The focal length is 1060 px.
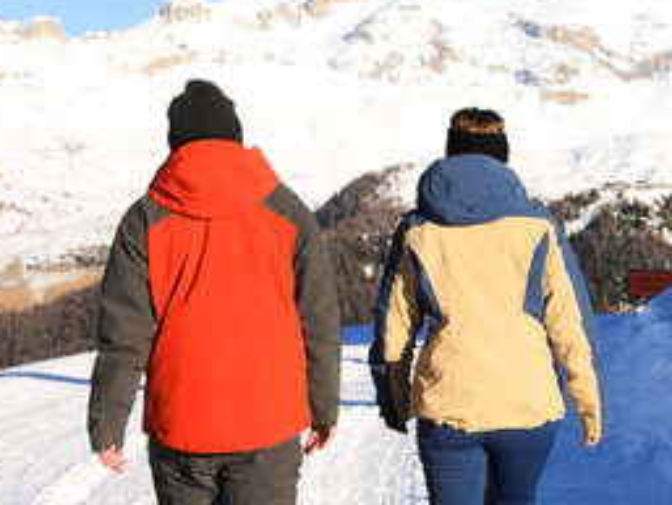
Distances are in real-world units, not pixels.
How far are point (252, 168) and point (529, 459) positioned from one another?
135 centimetres

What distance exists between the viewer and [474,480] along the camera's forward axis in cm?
363

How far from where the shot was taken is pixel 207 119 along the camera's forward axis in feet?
11.9

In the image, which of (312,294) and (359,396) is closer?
(312,294)

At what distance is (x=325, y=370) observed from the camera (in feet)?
12.1

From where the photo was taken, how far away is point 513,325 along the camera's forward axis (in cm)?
355

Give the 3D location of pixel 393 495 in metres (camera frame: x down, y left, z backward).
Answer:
(1.66, -0.39, -7.26)

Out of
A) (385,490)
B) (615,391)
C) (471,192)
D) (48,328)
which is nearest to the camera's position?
(471,192)

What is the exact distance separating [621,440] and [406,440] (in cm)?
186

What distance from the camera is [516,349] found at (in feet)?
11.6

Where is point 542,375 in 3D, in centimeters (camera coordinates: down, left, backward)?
(42, -70, -357)

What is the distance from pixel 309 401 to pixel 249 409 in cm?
24

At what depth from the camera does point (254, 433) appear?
140 inches

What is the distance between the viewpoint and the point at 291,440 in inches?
144

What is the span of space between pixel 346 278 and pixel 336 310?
2714 inches

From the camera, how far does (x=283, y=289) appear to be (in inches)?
144

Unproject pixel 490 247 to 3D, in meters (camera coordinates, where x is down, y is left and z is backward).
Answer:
(-0.02, -0.51, -3.52)

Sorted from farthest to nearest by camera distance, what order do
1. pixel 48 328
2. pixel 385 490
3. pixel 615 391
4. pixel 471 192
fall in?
pixel 48 328 > pixel 615 391 > pixel 385 490 > pixel 471 192

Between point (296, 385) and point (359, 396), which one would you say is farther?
point (359, 396)

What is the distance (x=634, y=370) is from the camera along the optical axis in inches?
437

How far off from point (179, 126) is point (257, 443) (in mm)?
1066

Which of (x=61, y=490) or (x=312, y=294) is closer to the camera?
(x=312, y=294)

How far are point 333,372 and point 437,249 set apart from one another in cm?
56
